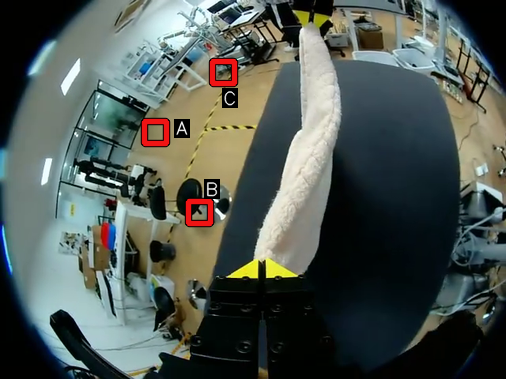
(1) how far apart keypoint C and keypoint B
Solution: 2.1 meters
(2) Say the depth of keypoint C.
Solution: 2.0 meters
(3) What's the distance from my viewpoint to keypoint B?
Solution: 1.2 meters
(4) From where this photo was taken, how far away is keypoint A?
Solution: 2.6 meters
